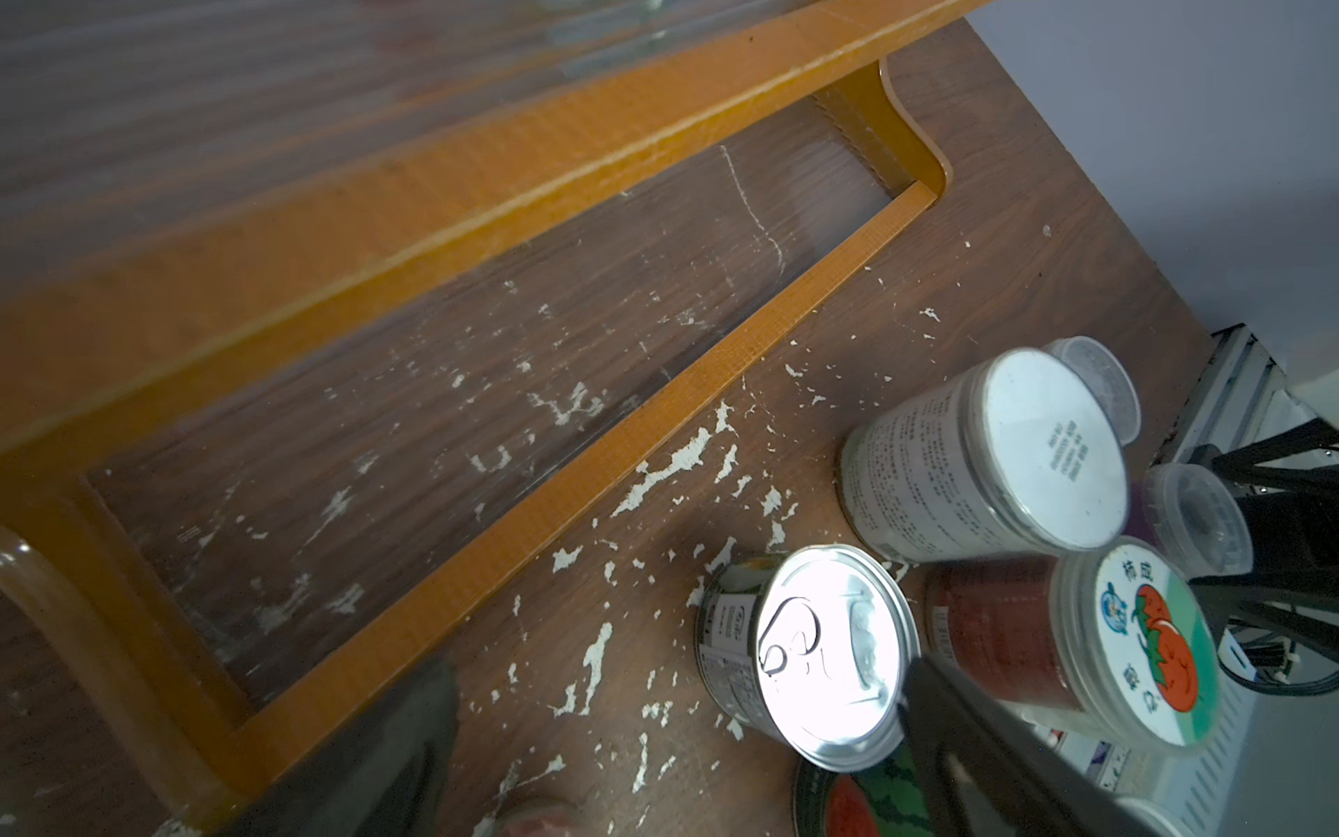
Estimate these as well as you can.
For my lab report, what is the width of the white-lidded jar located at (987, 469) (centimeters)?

8.0 centimeters.

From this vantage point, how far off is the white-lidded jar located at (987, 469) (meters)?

0.192 meters.

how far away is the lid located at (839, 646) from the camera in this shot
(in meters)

0.182 meters.

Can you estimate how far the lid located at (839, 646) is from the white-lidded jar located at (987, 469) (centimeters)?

9.1 centimeters.

